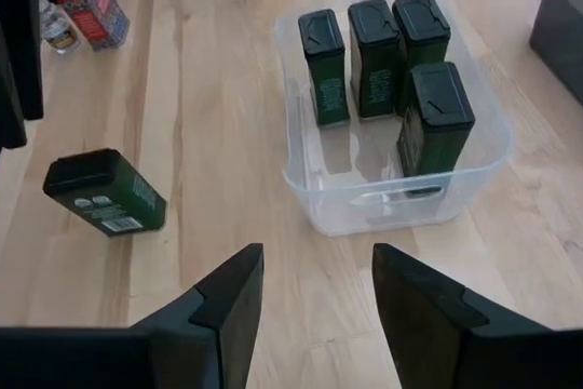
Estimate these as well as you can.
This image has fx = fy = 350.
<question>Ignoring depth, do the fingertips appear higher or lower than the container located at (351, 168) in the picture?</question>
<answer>lower</answer>
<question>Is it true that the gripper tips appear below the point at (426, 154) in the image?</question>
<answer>yes</answer>
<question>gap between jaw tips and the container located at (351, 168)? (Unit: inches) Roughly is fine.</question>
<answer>8</answer>
